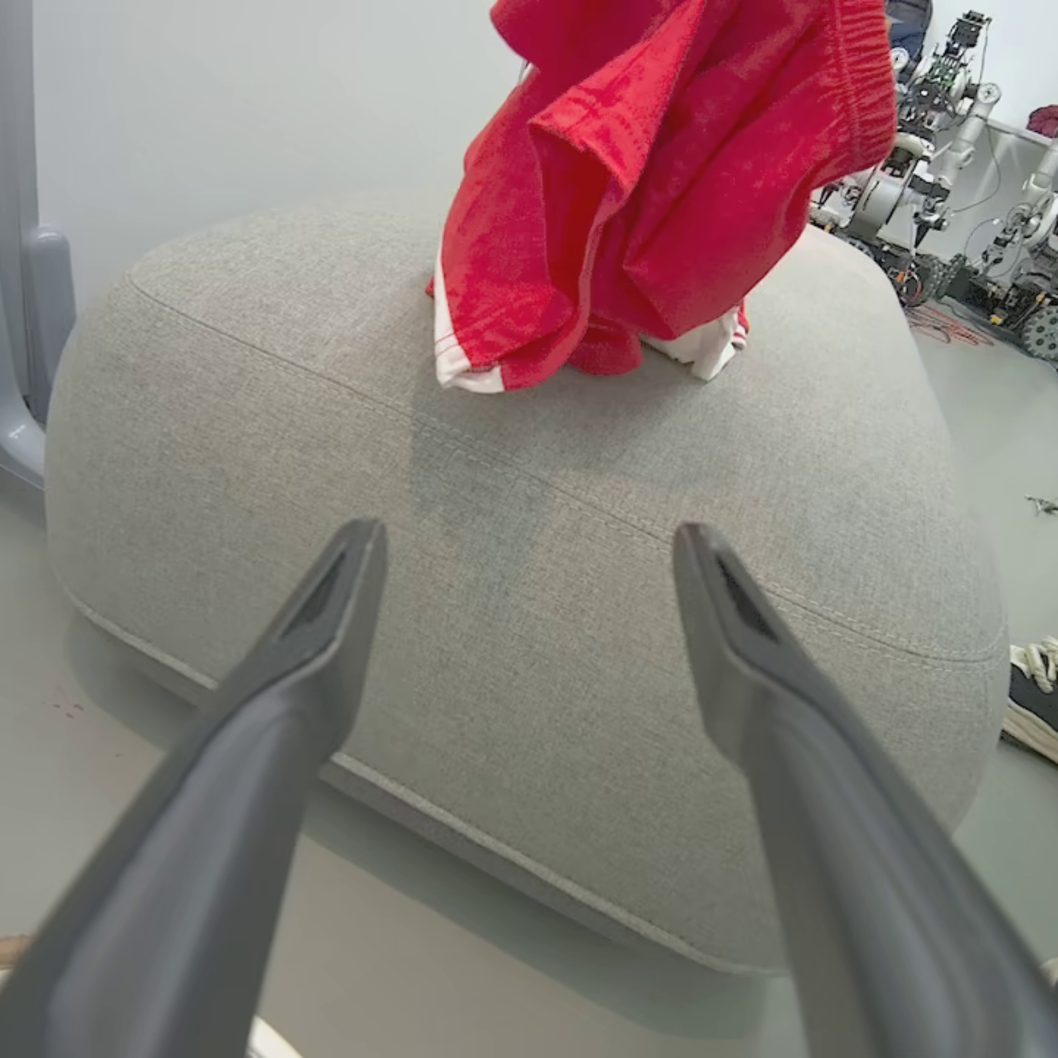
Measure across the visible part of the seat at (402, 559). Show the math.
Actual size ≈ 52.8 cm
Opposite edges: (47, 517), (1002, 631)
Apparent size = sqrt((1002 - 47)^2 + (631 - 517)^2) = 962 px
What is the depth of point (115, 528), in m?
0.407
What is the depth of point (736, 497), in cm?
34.0
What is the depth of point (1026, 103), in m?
3.212
